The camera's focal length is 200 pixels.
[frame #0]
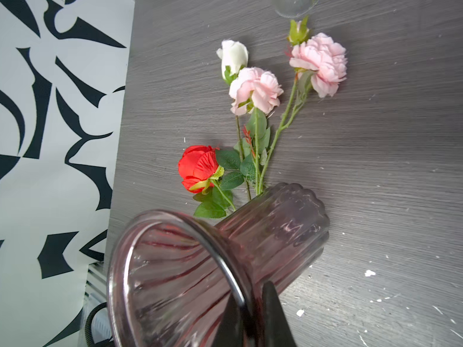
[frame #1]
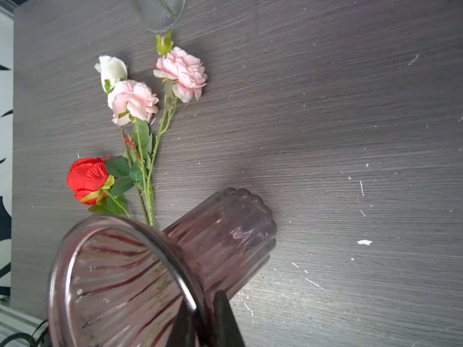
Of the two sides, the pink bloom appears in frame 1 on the left.
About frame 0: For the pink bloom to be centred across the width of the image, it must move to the left.
